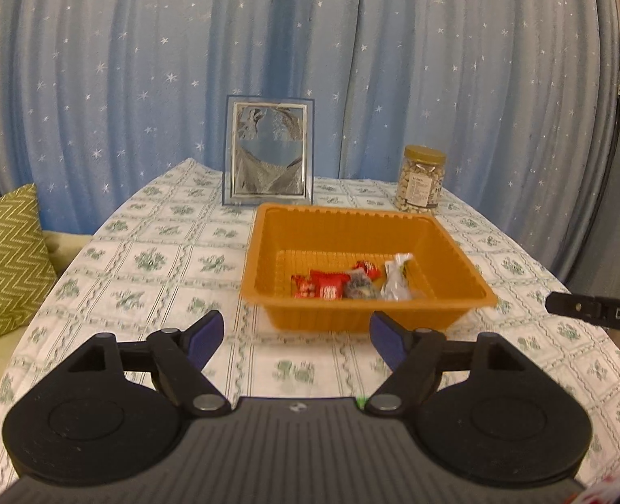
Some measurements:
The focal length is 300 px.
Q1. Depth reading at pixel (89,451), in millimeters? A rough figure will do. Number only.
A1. 36

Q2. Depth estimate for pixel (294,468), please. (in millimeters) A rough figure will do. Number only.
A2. 43

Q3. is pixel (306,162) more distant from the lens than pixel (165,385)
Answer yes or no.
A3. yes

